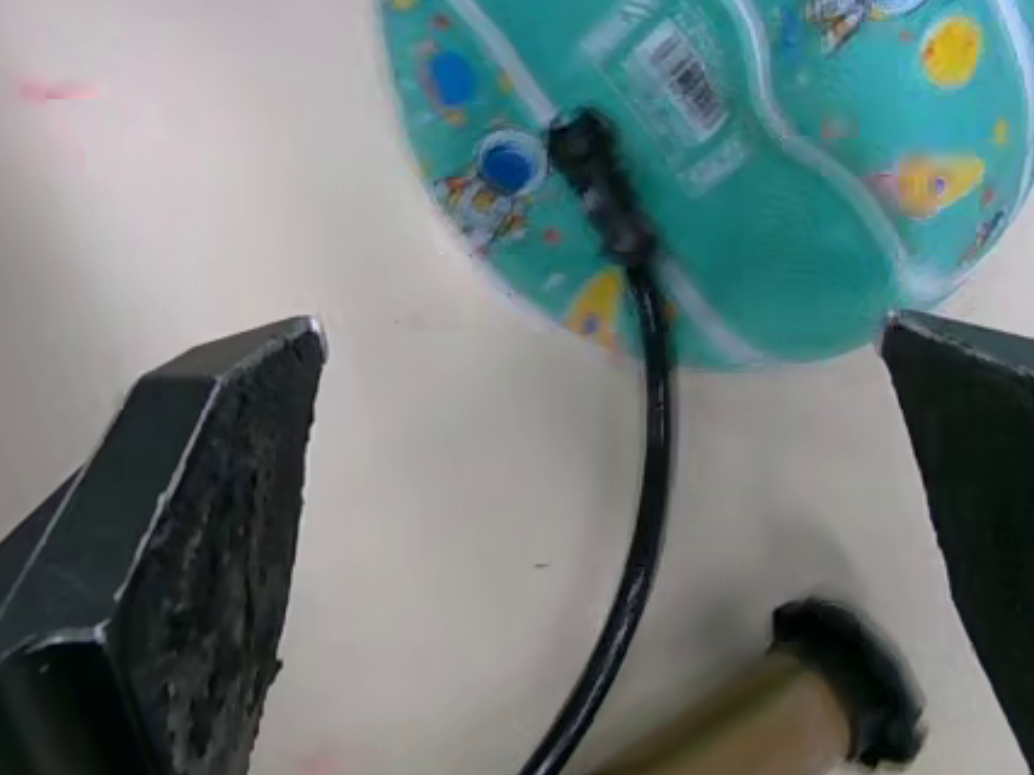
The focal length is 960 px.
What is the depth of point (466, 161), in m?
0.251
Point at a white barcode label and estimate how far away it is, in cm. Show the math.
Pixel: (664, 52)
Opposite edges: (651, 34), (720, 125)
Size in the image = sqrt((720 - 651)^2 + (125 - 34)^2) = 114 px
True size: about 2.8 cm
Distance = focal length * true size / size in the image = 960 * 2.8 / 114 = 23.6 cm
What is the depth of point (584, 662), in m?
0.241
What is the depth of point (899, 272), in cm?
20.1
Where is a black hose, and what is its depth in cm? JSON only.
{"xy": [546, 764], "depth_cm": 22.4}
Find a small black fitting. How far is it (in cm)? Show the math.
Pixel: (584, 146)
Opposite edges: (569, 114), (631, 266)
Size in the image = sqrt((631 - 569)^2 + (266 - 114)^2) = 164 px
True size: about 4.1 cm
Distance = focal length * true size / size in the image = 960 * 4.1 / 164 = 24.0 cm
